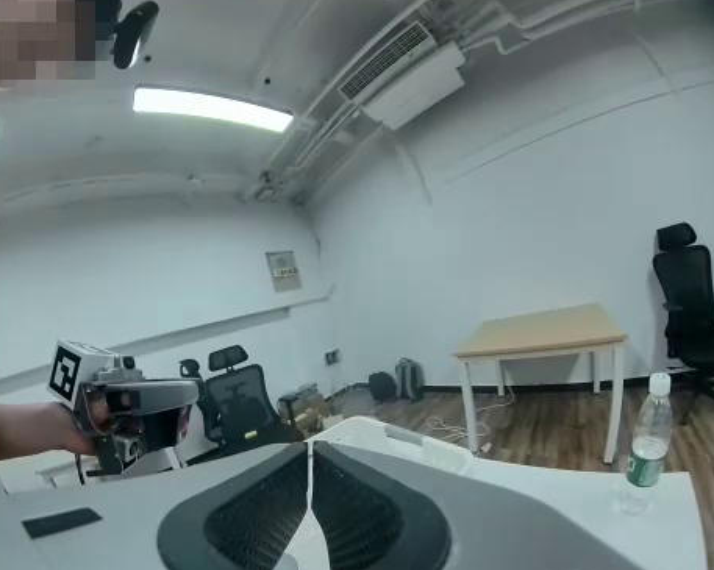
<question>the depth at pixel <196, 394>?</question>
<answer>0.19m</answer>
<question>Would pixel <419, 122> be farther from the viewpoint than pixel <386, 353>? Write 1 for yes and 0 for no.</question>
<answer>0</answer>
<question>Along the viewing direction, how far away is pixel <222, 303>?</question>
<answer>2.37m</answer>
